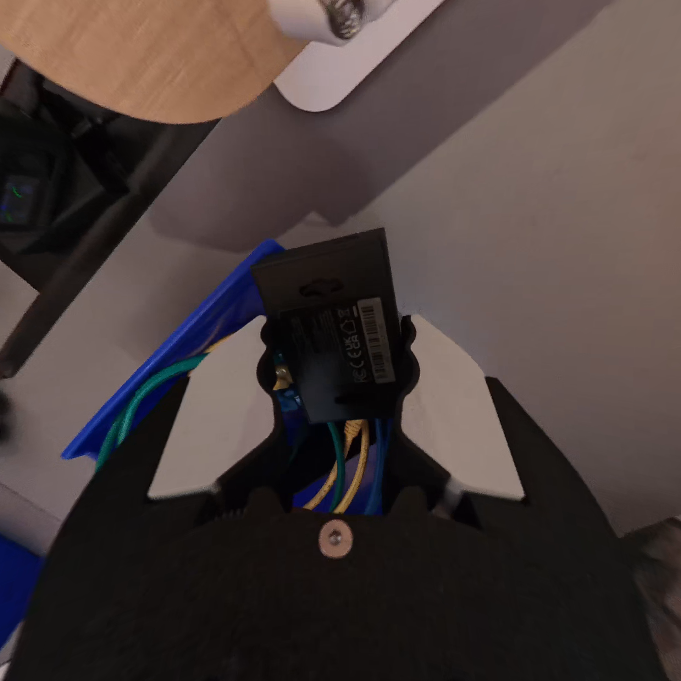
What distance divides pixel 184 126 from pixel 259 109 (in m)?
0.057

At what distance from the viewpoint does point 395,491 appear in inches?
9.38

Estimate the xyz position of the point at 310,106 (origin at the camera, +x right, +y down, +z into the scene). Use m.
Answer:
(-0.021, -0.161, 0.196)

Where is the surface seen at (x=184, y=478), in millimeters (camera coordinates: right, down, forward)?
(-34, 30, 62)

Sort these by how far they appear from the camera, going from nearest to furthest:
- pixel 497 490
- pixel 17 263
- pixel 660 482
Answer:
pixel 497 490 → pixel 17 263 → pixel 660 482

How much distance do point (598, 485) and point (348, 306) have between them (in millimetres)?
375

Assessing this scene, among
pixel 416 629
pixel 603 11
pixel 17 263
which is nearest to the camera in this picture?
pixel 416 629

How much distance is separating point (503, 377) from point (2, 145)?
38.3 centimetres

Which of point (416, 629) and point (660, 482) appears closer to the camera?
point (416, 629)

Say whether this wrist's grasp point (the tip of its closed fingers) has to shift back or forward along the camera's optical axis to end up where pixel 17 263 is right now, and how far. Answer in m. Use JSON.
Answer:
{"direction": "forward", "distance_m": 0.110}

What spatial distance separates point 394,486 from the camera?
0.232 metres

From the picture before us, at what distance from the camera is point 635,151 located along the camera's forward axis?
0.652 ft

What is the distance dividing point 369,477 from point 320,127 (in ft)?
0.973

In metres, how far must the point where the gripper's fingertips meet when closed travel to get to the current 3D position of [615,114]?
0.239

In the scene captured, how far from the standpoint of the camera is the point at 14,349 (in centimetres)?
28.6

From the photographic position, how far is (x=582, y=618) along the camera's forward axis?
4.3cm

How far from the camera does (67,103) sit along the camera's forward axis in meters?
0.199

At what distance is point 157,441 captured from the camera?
0.229 feet

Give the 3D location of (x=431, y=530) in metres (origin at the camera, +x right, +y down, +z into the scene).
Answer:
(0.016, 0.033, 0.050)

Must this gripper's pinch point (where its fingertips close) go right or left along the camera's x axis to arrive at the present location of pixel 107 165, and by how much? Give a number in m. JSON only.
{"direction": "left", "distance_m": 0.176}

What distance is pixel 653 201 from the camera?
0.209 m

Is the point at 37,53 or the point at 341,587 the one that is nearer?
the point at 341,587

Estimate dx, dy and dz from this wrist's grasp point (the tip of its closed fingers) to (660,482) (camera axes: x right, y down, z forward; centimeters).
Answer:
(33.7, 15.9, 15.7)

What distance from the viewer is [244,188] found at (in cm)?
22.2

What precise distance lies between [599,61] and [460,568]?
0.965 feet

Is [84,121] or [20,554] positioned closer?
[84,121]

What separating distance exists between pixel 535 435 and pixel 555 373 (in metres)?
0.243
